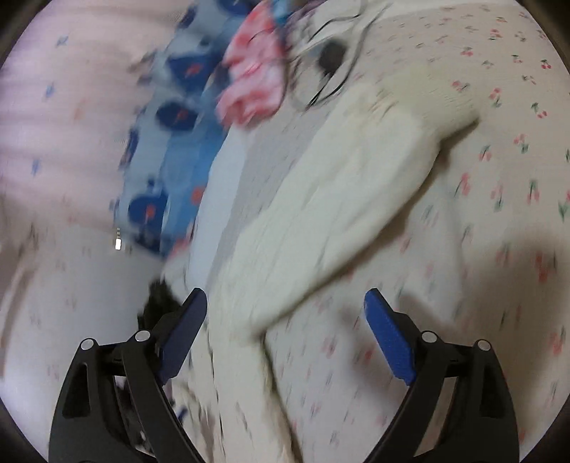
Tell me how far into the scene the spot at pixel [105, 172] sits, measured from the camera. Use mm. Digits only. 851
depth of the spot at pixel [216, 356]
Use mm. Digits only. 392
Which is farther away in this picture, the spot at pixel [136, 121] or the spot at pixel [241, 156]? spot at pixel [136, 121]
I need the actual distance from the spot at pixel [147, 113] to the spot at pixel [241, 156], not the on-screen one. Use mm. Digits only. 671
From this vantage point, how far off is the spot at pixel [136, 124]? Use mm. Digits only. 805
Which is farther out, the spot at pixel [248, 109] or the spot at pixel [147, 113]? spot at pixel [147, 113]
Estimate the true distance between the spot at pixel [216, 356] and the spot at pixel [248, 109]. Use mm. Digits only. 664
